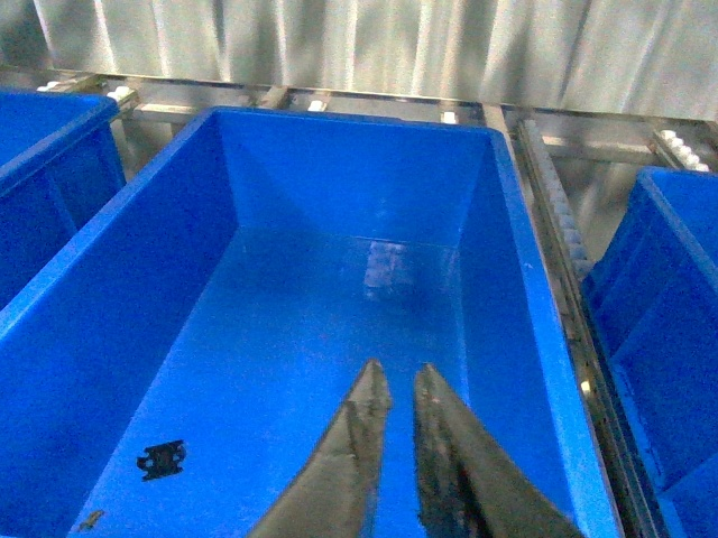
Operator: Guess how far the point at (412,238) is from the lens. [millimeters] A rough figure will do. Format: JSON
Robot: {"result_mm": 633}
Operator: Guess how far the point at (449,415) is from the lens. [millimeters] A rough figure will do. Format: JSON
Robot: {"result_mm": 78}
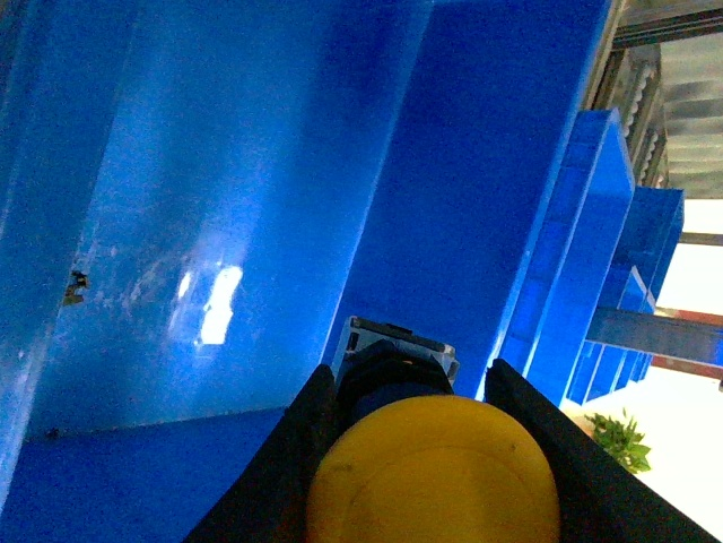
Operator: Guess how far the point at (638,488) is from the lens. [millimeters] A rough figure will do. Format: JSON
Robot: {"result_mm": 63}
Operator: Guess how far the point at (139,301) is from the lens. [millimeters] A rough figure will do. Format: JSON
Robot: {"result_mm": 300}
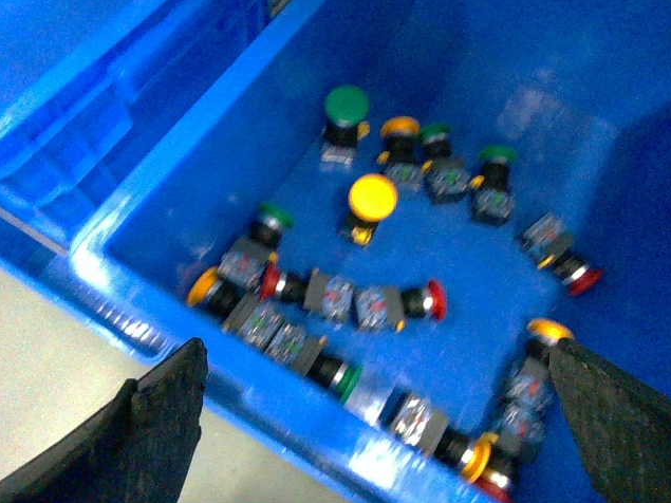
Operator: Guess how far the point at (558,343) is from the lens. [millimeters] A rough figure will do. Format: JSON
Robot: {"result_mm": 97}
Operator: Guess how far the point at (290,193) is from the lens. [millimeters] A rough figure will do. Format: JSON
Robot: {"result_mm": 384}
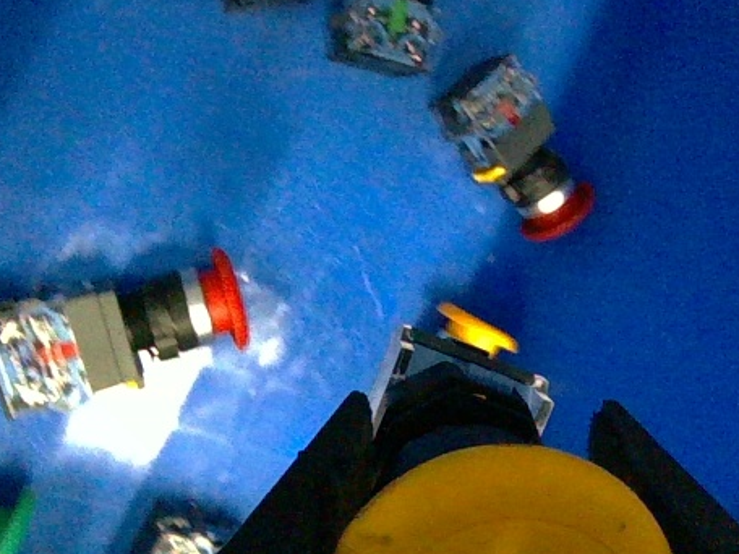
Operator: Guess how far the point at (229,514) is from the lens. [millimeters] A rough figure will do. Format: JSON
Robot: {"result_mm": 253}
Operator: Guess how far the point at (399,67) is from the lens. [millimeters] A rough figure will do. Format: JSON
Robot: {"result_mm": 243}
